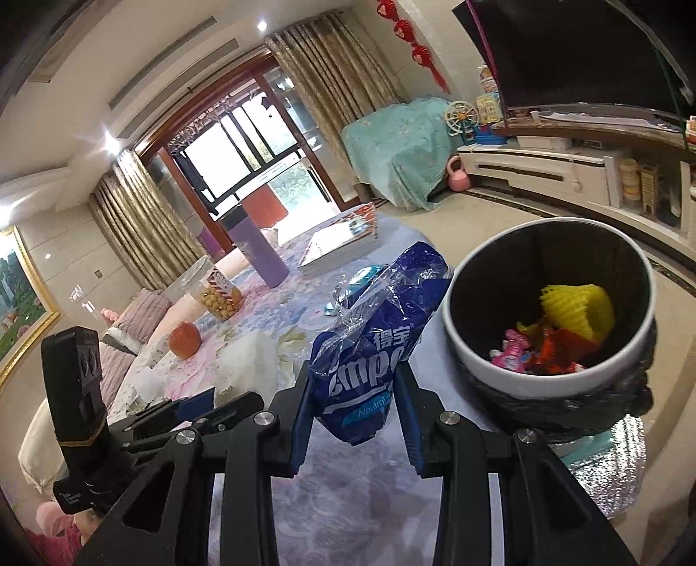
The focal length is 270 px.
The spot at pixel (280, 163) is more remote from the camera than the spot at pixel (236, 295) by 2.840 m.
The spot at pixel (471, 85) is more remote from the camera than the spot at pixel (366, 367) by 1.145 m.
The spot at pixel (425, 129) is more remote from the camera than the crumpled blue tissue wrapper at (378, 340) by 1.427 m.
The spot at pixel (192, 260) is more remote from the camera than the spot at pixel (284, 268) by 1.845 m.
